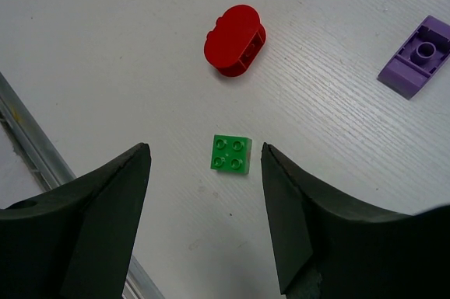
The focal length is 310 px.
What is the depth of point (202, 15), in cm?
32.6
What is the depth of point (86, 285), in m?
0.081
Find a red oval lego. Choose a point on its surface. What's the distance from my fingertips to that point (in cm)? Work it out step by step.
Where the fingertips would meet: at (205, 151), depth ≈ 14.9 cm
Red oval lego: at (234, 49), depth ≈ 27.3 cm
Forward = object depth - fingertip depth = 27.3 - 14.9 = 12.4 cm
Right of the fingertips ≈ 2.1 cm
Down from the fingertips ≈ -7.7 cm
Straight-line distance = √(forward² + right² + down²) = √(12.4² + 2.1² + (-7.7)²) = 14.7 cm
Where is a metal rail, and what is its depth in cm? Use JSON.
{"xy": [15, 128], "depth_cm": 39.2}
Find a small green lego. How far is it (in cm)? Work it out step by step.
Position in the image: (231, 153)
Opposite edges: (212, 152), (249, 157)
Size in the image = √((249 - 212)² + (157 - 152)²) = 37 px
True size ≈ 3.4 cm
Distance = focal length × true size / size in the image = 310 × 3.4 / 37 = 28.5 cm
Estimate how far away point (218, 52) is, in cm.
27.7
